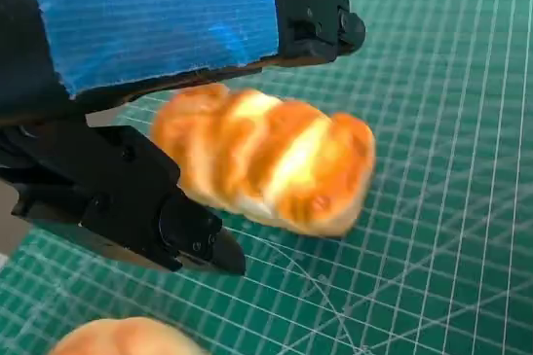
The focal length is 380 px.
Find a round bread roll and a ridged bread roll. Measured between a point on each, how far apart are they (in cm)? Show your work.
Round bread roll: at (138, 337), depth: about 13.7 cm
Ridged bread roll: at (266, 159), depth: about 16.1 cm
Difference in the image plane: about 7.8 cm
Depth difference = 16.1 - 13.7 = 2.4 cm
Total distance = sqrt(difference in the image plane^2 + depth difference^2) = sqrt(7.8^2 + 2.4^2) = 8.2 cm
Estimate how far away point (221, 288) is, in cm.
17.5
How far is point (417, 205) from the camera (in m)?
0.177
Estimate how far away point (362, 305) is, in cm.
15.7
